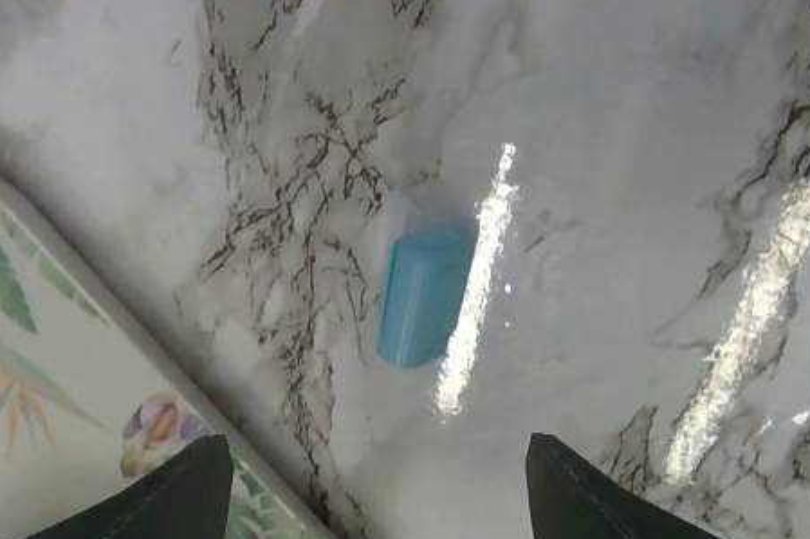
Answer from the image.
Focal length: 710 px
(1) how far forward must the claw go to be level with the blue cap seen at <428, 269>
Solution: Approximately 2.5 inches
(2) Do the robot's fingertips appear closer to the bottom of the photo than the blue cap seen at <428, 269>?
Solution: Yes
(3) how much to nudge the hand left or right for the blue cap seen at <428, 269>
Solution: Right 0.5 inches
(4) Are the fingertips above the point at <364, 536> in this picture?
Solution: Yes
